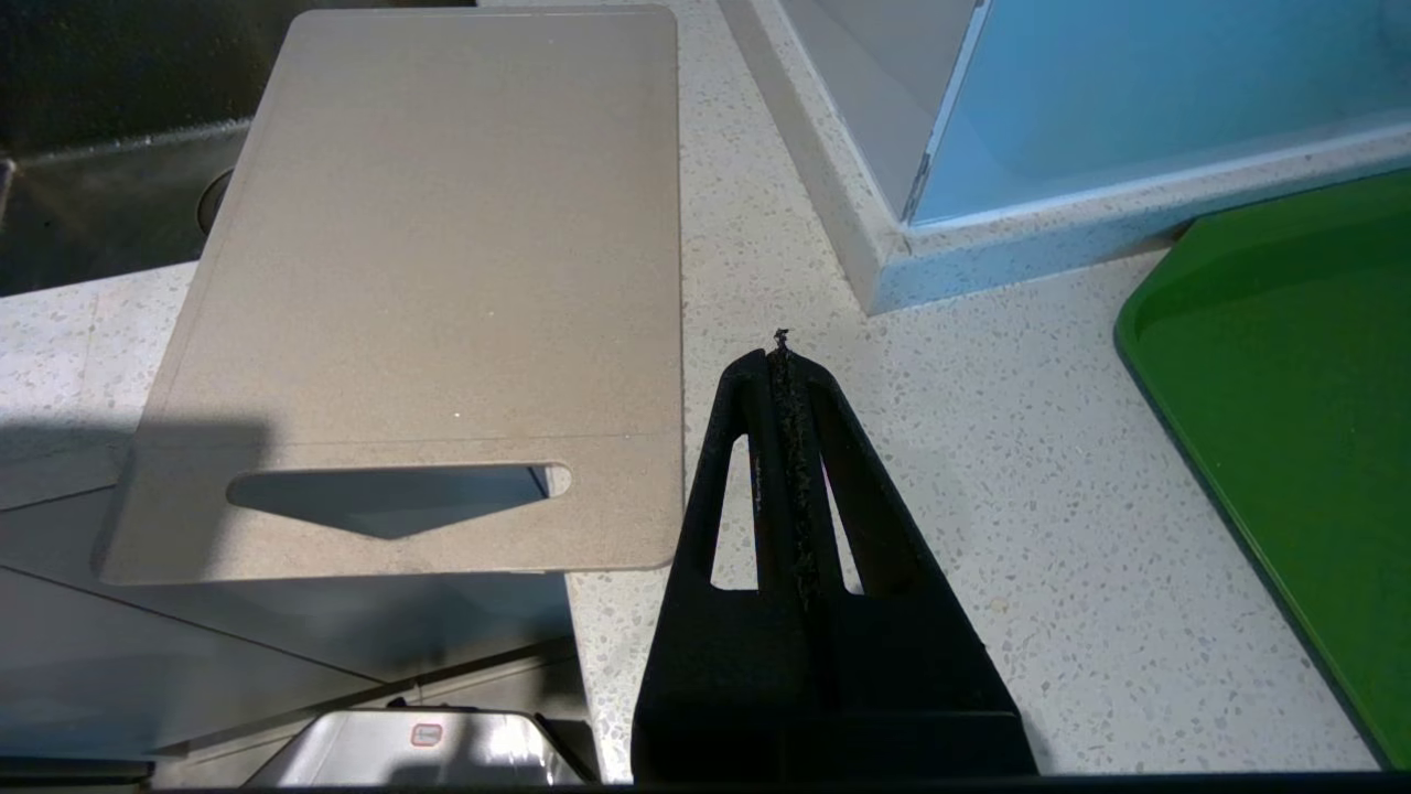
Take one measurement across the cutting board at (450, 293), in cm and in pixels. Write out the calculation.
True size ≈ 25.7 cm
Edges: (185, 298), (680, 290)
Apparent size = sqrt((680 - 185)^2 + (298 - 290)^2) = 495 px
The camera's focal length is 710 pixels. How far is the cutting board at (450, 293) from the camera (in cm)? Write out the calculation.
Distance = focal length * true size / apparent size = 710 * 25.7 / 495 = 36.9 cm
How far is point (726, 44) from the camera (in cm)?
46.2
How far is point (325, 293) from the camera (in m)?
0.366
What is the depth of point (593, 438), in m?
0.326
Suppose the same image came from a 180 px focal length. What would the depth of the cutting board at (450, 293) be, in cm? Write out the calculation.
Distance = focal length * true size / apparent size = 180 * 25.7 / 495 = 9.3 cm
